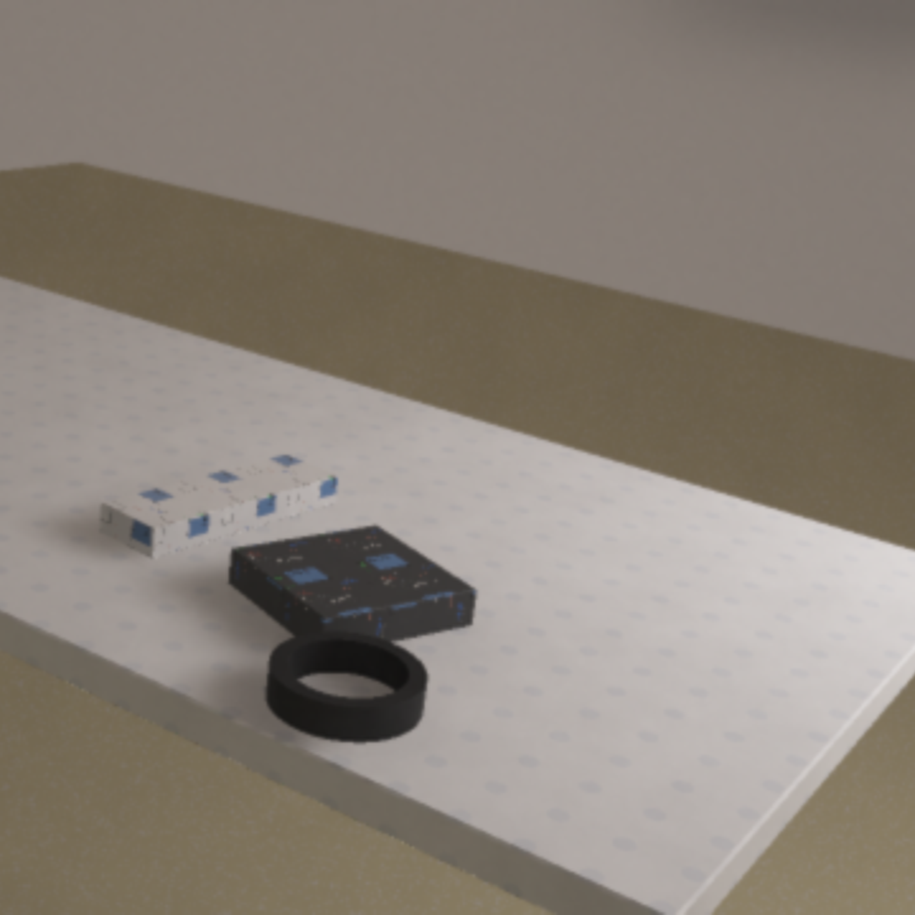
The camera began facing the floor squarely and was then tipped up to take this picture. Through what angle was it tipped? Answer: 71 degrees.
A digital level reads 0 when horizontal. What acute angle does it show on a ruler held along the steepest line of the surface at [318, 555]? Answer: 0 degrees.
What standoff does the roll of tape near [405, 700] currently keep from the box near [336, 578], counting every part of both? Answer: 9 millimetres.
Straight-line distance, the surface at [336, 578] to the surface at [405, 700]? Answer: 164 millimetres.
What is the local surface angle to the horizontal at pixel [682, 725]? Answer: 0 degrees.
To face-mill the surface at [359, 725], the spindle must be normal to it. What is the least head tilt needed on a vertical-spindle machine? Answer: 90 degrees.
